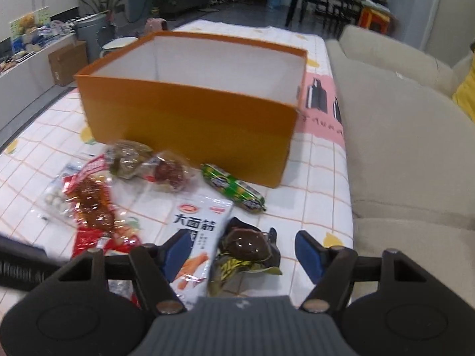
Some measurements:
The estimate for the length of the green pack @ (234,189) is 0.09 metres.
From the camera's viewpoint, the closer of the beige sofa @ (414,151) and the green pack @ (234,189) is the green pack.
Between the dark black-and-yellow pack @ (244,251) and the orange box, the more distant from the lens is the orange box.
